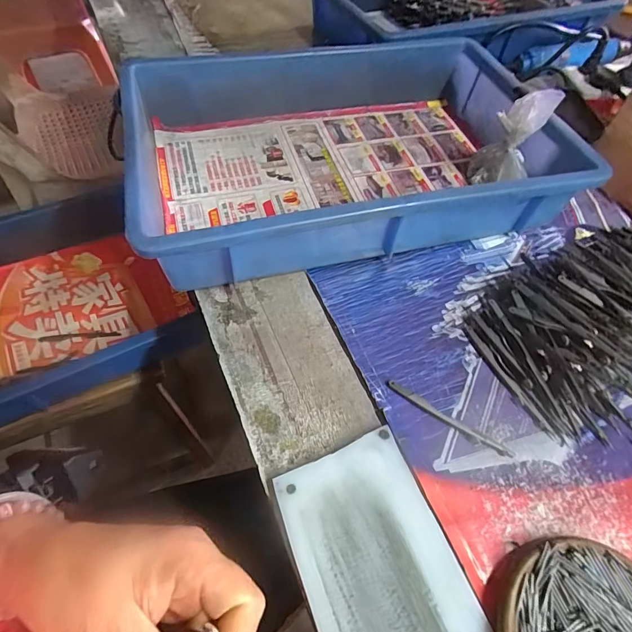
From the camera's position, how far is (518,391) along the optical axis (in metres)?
0.321

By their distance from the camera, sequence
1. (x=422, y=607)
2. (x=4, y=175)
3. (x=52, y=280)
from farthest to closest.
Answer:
(x=4, y=175), (x=52, y=280), (x=422, y=607)

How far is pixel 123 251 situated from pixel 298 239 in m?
0.400

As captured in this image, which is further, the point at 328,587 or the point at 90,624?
the point at 328,587

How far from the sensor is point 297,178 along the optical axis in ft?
1.504

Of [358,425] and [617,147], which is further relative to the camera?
[617,147]

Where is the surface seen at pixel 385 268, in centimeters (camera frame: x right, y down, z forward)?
(6.8, -4.7, 39.1)

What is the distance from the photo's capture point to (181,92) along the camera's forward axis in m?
0.480

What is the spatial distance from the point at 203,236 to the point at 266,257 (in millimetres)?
62

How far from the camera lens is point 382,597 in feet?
0.773

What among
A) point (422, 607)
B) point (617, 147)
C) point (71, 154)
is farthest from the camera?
point (71, 154)

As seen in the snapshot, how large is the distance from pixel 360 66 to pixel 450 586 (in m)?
0.561

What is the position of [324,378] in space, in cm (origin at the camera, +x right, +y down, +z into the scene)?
(0.7, 5.1, 32.3)

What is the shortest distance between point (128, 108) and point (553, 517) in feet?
1.698

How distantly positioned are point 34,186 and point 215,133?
1.821ft

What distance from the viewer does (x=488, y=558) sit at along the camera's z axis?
25.2 cm

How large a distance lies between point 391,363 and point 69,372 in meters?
0.345

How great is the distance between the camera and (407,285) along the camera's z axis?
380mm

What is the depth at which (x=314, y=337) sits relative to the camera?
34.5 cm

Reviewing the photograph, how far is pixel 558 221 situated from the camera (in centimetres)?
44.2

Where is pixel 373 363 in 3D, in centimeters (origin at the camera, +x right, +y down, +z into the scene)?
(4.8, 3.9, 33.1)

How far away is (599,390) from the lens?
0.997 ft

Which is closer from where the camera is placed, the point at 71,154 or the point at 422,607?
the point at 422,607
